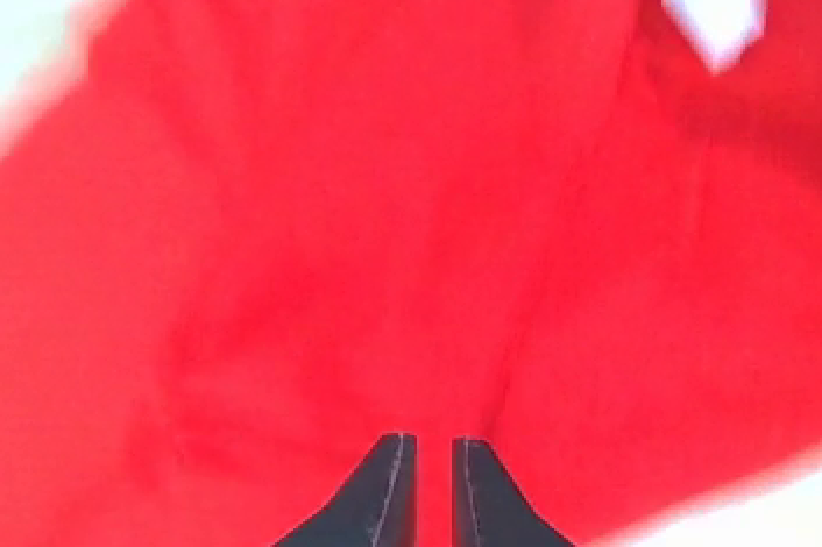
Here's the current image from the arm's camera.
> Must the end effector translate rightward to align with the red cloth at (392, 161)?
No.
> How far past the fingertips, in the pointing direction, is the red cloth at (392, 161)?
0.137 meters.
